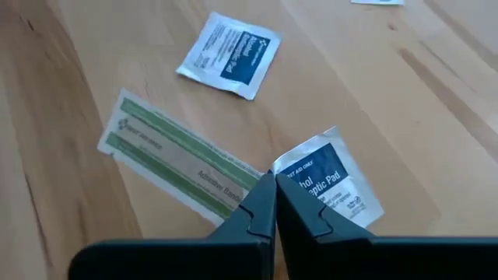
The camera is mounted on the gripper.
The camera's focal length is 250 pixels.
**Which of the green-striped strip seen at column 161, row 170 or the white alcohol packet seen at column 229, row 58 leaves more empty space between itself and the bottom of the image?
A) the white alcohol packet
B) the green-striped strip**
A

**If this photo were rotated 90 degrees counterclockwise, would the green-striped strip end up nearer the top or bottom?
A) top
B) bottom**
B

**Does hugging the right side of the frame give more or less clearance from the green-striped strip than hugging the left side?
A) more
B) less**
A

